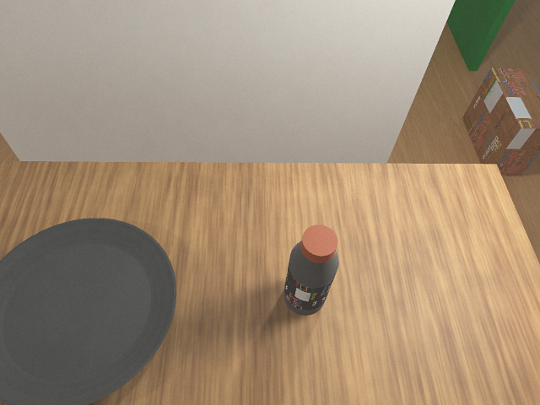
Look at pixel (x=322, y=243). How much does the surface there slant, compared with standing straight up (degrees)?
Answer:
90
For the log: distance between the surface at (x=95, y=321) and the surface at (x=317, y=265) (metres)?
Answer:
0.234
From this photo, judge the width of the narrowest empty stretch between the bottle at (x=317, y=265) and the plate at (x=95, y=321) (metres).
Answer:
0.111
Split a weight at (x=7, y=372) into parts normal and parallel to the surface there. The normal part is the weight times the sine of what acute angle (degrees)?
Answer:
68
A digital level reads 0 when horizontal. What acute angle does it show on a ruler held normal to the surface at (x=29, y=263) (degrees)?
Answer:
69
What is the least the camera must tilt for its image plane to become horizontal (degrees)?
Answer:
35
